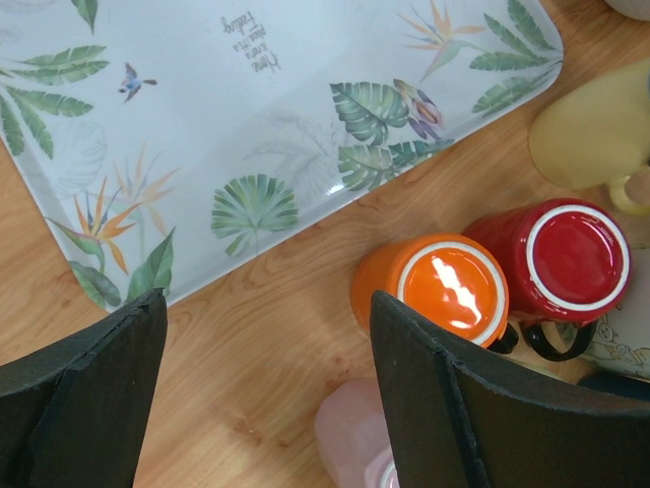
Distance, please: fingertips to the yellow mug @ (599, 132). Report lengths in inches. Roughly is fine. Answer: About 13 in.
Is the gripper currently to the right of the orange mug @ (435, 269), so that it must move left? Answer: No.
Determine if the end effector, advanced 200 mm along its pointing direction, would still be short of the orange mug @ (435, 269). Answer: No.
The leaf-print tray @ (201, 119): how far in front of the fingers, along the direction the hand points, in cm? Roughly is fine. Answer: About 23 cm.
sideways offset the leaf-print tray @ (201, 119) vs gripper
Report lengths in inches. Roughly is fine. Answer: Left 2 in.
